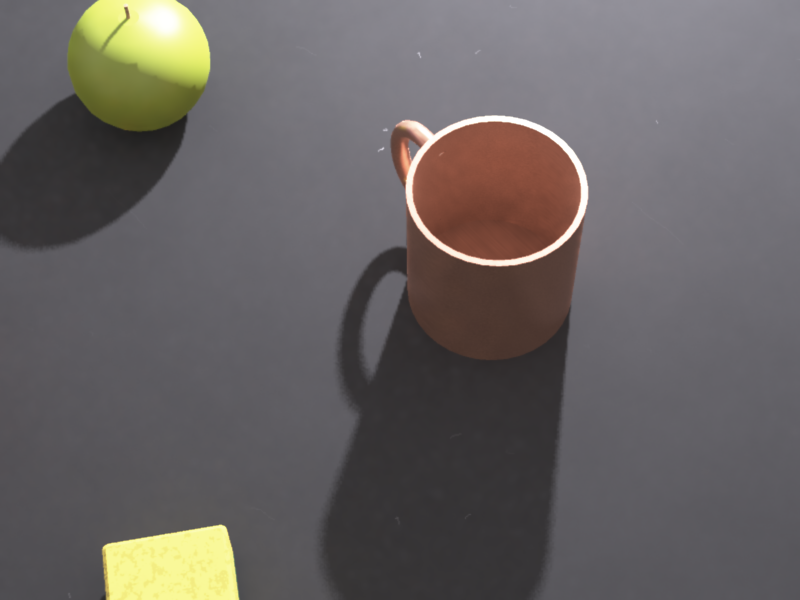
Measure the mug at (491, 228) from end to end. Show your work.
Actual span ≈ 13.0 cm
Edges: (486, 117), (498, 359)
Span in pixels = √((498 - 486)² + (359 - 117)²) = 242 px
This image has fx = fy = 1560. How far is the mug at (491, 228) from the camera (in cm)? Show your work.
Depth = focal length · actual span / span in pixels = 1560 · 13.0 / 242 = 83.8 cm
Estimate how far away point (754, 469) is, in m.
0.805
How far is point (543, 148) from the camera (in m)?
0.808
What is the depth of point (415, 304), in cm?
84.1
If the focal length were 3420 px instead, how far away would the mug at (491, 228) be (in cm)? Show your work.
Depth = focal length · actual span / span in pixels = 3420 · 13.0 / 242 = 183.7 cm
